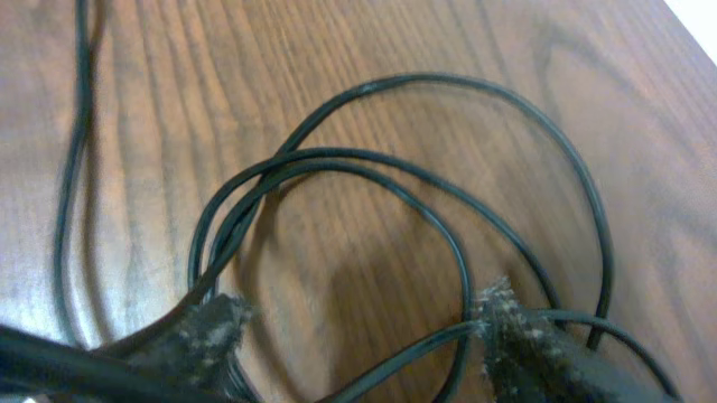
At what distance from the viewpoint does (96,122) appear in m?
0.159

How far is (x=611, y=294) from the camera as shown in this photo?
16.3 centimetres

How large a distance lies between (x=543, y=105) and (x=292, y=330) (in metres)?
0.169

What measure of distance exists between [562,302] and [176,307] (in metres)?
0.160

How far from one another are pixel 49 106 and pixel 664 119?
1.018 feet

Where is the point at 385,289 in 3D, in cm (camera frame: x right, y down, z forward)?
(1.3, 3.7, 15.2)

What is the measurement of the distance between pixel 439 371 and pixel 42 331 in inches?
5.89

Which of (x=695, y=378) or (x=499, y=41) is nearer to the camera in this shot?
(x=695, y=378)

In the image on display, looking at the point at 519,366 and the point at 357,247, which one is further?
the point at 357,247

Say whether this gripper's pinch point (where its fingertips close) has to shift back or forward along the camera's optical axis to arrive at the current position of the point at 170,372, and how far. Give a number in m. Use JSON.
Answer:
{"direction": "back", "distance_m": 0.034}

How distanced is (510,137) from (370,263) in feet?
0.321

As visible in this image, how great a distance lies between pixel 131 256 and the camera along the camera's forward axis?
0.143m

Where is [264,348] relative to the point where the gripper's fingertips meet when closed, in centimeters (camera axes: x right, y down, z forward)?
(-3.4, 2.2, 4.4)

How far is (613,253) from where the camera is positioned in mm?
170

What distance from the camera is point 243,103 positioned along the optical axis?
17.1cm

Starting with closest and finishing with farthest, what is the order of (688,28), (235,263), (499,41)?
(235,263) → (499,41) → (688,28)

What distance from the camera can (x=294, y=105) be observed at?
0.174 m

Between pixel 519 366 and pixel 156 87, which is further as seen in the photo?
pixel 156 87

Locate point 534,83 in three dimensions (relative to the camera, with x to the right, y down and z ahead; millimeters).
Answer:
(98, -64, 197)

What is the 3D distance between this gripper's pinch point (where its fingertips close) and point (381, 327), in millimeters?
55

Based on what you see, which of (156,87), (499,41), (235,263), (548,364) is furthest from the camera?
(499,41)

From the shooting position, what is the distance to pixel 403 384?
0.462 ft

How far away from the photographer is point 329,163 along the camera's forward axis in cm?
16.4

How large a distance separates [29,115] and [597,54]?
292 millimetres

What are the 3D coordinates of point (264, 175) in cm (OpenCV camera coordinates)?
(-4.0, -1.1, 16.0)

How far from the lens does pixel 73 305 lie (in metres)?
0.135

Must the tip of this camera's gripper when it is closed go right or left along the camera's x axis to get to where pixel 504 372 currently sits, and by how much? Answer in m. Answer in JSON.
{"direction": "right", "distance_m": 0.032}
